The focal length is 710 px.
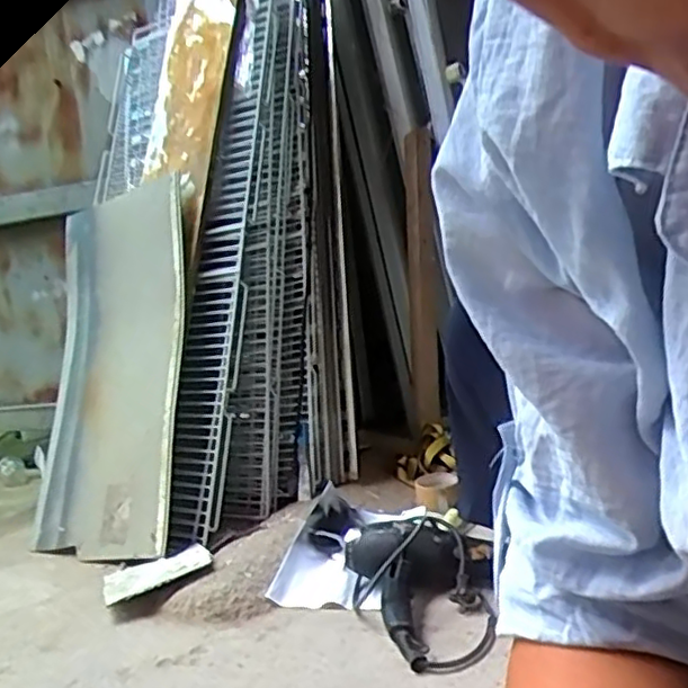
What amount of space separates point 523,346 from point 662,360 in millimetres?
50

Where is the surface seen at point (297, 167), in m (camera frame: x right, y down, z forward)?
(-0.088, -0.336, 1.346)

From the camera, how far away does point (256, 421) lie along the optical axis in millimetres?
1274

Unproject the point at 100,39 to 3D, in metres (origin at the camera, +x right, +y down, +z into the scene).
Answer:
(-0.643, -0.803, 1.855)

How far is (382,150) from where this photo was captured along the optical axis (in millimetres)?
1572

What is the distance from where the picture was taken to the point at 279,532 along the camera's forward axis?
1105mm

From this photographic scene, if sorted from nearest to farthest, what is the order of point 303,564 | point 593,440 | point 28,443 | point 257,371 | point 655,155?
point 655,155 → point 593,440 → point 303,564 → point 257,371 → point 28,443

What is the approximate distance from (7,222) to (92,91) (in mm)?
437

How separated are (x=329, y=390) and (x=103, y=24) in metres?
1.249

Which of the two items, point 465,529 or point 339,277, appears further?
point 339,277

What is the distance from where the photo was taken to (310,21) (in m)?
1.391

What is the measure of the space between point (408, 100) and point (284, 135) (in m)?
0.288

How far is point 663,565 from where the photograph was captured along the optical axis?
0.269 metres

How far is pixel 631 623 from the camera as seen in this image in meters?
0.284

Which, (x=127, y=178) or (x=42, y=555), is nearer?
(x=42, y=555)

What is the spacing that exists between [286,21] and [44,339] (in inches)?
47.04

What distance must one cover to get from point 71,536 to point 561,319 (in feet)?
3.637

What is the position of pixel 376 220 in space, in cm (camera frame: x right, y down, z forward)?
(7.2, -27.4, 157.5)

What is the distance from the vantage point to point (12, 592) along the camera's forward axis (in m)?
1.054

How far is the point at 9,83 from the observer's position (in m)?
1.987

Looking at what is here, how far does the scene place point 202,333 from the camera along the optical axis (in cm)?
121.1

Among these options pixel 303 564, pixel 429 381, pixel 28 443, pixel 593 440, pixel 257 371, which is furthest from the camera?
pixel 28 443

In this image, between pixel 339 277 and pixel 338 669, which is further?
pixel 339 277
